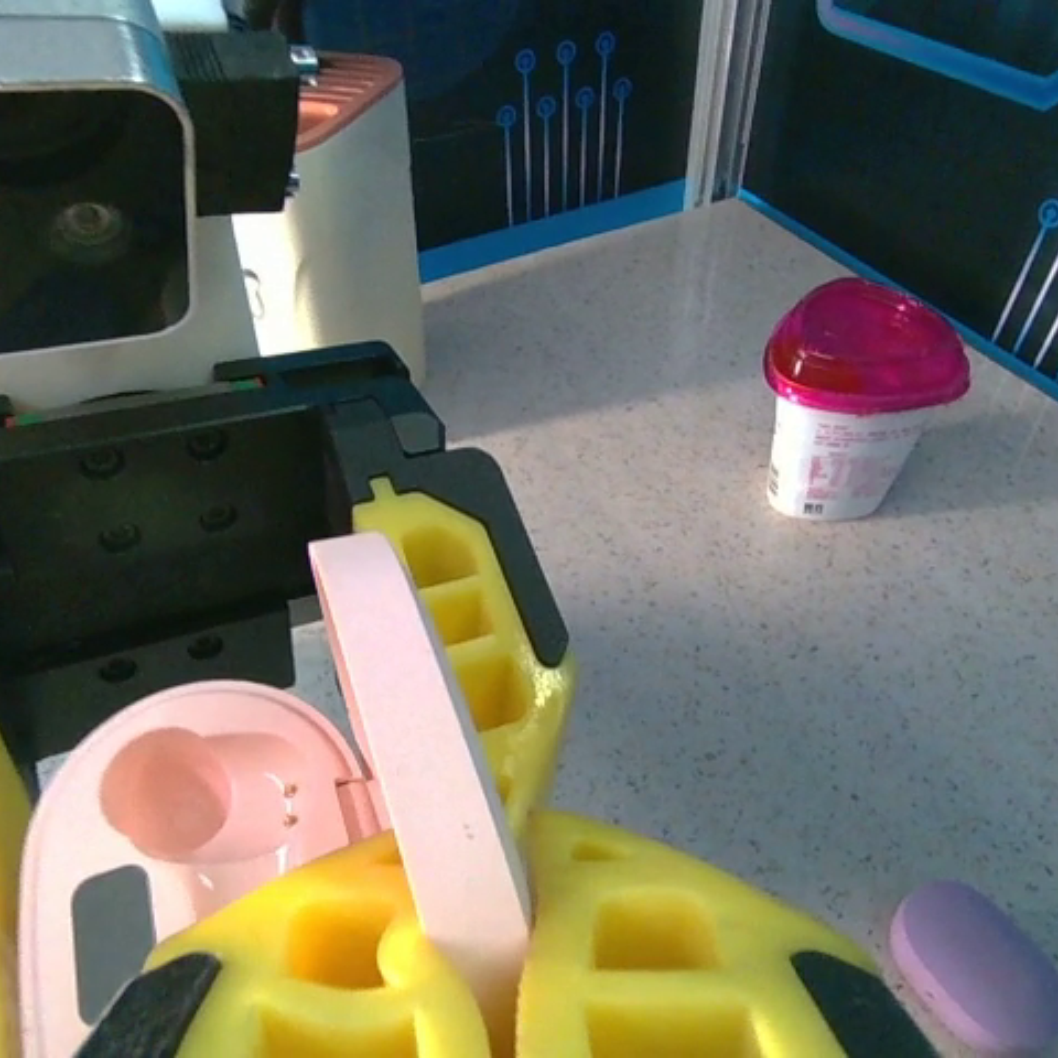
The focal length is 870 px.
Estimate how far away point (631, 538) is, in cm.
49.0
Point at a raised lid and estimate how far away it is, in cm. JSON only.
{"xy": [422, 750], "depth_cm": 7.4}
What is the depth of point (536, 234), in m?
0.765
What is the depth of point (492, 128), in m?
0.711
